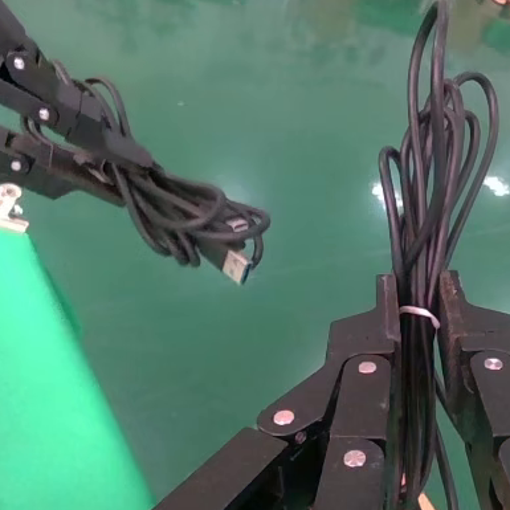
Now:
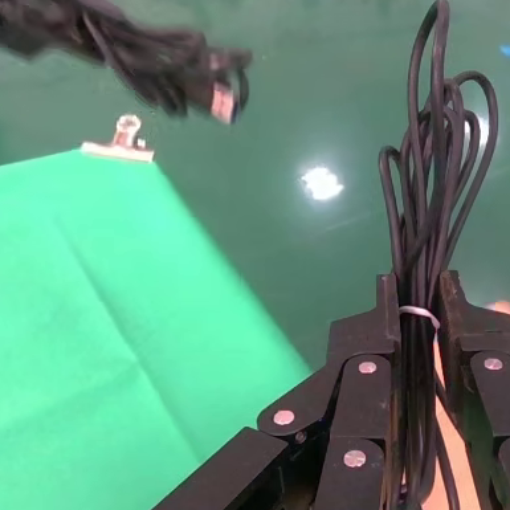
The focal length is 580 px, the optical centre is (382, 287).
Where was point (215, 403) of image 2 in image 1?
[34, 486]
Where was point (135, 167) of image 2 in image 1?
[5, 236]
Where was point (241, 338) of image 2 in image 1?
[73, 423]
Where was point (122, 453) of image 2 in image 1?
out of view
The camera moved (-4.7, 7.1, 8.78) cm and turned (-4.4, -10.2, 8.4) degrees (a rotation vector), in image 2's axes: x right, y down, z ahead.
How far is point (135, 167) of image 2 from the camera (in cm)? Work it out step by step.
Same point in image 1: (5, 236)
Lens distortion: small
With the camera's turn undone = (5, 236) rotated by (4.4, 10.2, -8.4) degrees = (130, 241)
Disparity in y = 241 - 167 = 74 px
Pixels from centre = 241 - 287 = -46 px
Depth = (focal length * move down - pixels from centre * move ahead) / disparity = (580 * 7.1 - (-46) * 8.78) / 74 = (4118 - (-403.88)) / 74 = 4521.88 / 74 = 61.1 cm
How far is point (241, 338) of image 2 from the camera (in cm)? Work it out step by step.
Same point in image 1: (73, 423)
Lens distortion: small
With the camera's turn undone = (73, 423) rotated by (4.4, 10.2, -8.4) degrees = (216, 402)
Disparity in y = 402 - 338 = 64 px
Pixels from centre = 402 - 287 = 115 px
Depth = (focal length * move down - pixels from centre * move ahead) / disparity = (580 * 7.1 - 115 * 8.78) / 64 = (4118 - 1009.7) / 64 = 3108.3 / 64 = 48.6 cm
